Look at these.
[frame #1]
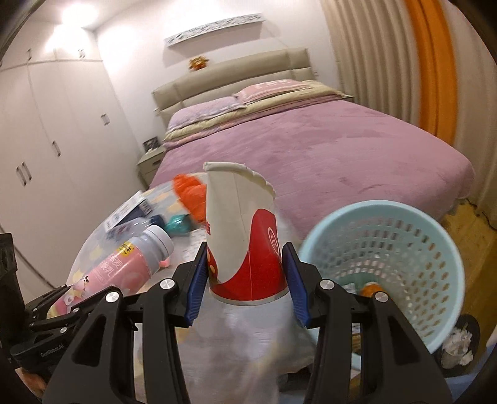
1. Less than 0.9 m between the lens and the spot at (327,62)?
No
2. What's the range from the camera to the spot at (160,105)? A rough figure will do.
1.8 m
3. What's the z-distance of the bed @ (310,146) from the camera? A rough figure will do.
0.9 m
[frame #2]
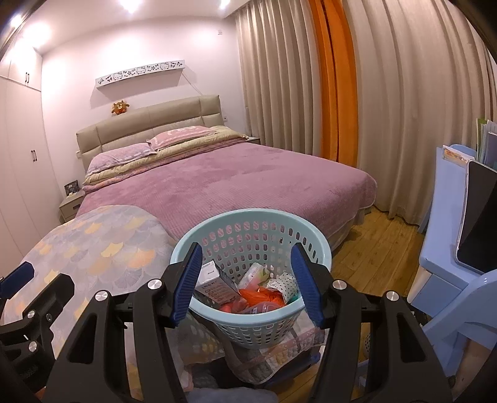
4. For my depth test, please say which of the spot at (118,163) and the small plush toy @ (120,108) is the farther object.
The small plush toy @ (120,108)
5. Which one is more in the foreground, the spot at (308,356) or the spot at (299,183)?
The spot at (308,356)
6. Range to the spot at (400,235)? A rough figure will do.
1.2 m
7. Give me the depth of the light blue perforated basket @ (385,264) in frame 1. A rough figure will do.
0.3 m
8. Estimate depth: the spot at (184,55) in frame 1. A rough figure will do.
1.7 m
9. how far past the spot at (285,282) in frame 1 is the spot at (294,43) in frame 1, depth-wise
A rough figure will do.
1.6 m
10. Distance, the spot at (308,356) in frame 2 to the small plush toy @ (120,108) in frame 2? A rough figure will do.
2.6 m
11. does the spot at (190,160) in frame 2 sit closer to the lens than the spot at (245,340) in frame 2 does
No
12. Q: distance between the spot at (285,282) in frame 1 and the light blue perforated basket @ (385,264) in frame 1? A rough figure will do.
0.4 m
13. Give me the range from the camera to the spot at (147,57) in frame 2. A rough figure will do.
1.6 m
